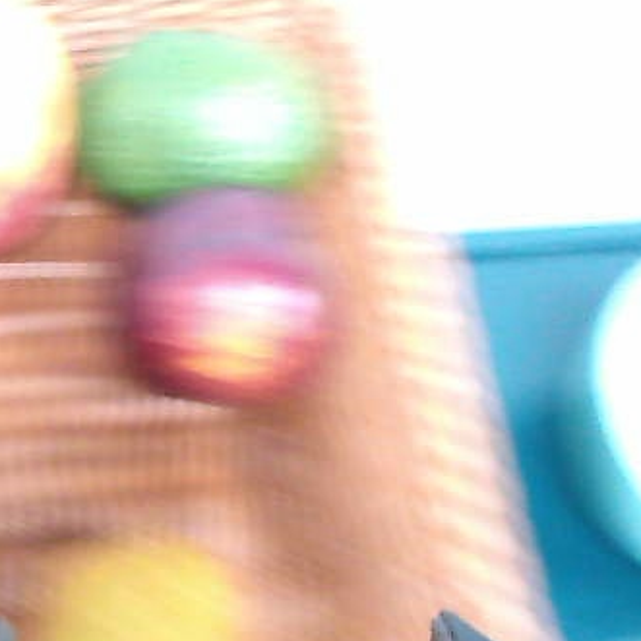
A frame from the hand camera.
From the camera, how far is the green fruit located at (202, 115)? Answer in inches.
10.2 inches.
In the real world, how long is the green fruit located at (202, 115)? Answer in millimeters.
73 millimeters.
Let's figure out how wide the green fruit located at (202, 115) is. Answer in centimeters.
4.9 centimeters.
